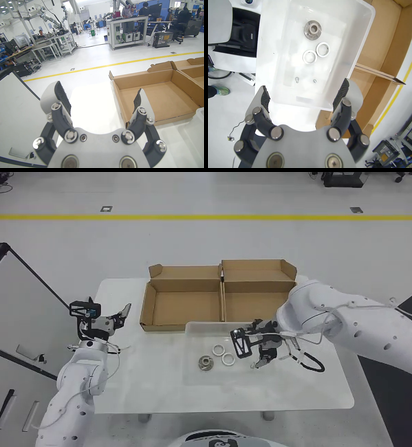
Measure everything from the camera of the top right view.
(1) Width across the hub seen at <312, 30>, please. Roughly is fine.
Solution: It measures about 6 cm.
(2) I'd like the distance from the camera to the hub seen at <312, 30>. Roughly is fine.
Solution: Maybe 23 cm.
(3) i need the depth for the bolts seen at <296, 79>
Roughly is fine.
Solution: I'd say 29 cm.
